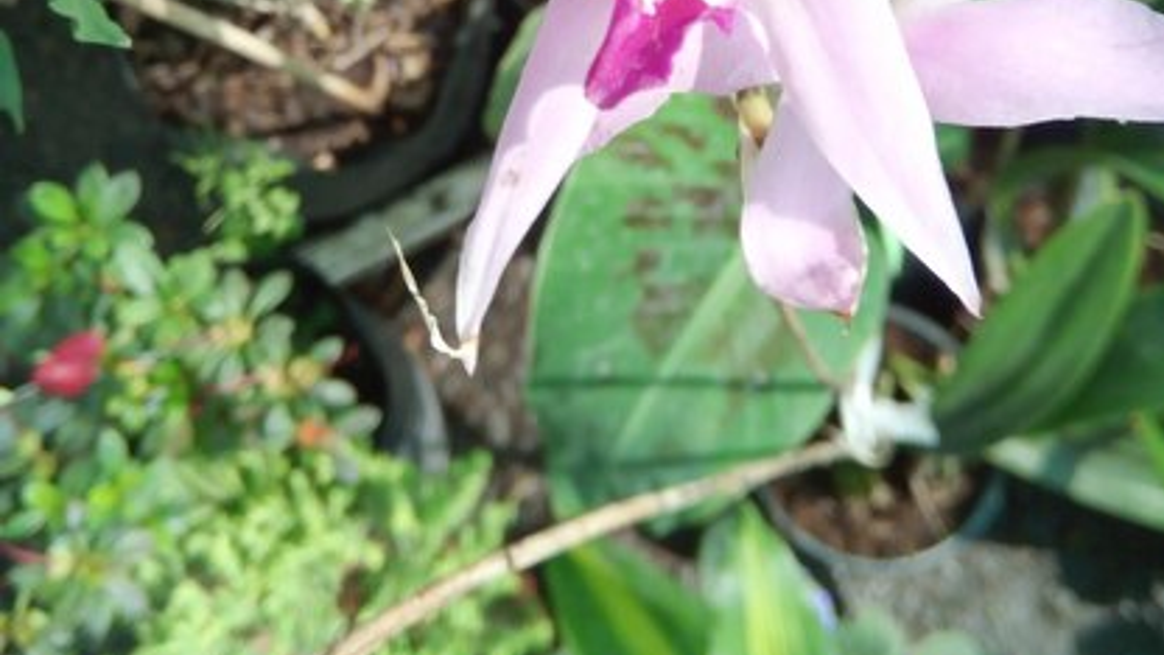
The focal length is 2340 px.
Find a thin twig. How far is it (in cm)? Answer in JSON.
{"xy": [379, 631], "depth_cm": 45.9}
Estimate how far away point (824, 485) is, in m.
0.82
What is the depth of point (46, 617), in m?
0.62
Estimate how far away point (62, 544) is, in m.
0.62
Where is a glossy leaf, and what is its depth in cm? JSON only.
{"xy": [664, 320], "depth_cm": 71.0}
